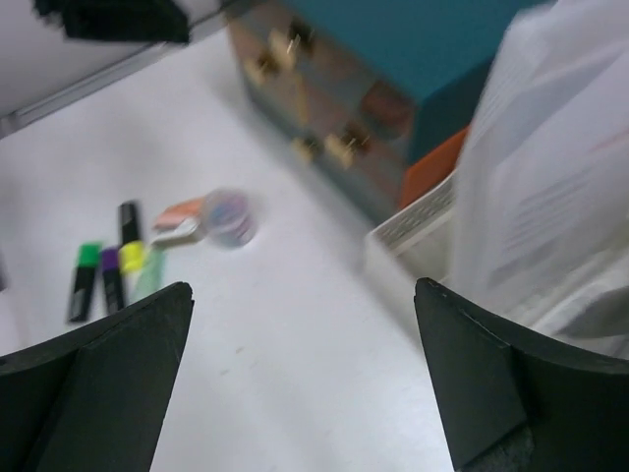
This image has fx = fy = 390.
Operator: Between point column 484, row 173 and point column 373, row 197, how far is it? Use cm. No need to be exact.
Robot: roughly 21 centimeters
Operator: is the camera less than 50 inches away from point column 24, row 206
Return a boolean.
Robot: true
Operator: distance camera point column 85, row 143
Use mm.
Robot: roughly 609 millimeters
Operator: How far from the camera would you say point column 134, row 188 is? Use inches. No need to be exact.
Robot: roughly 22 inches
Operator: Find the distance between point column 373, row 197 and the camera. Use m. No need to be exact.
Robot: roughly 0.43 meters
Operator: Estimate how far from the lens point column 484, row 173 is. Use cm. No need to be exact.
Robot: roughly 23 centimeters
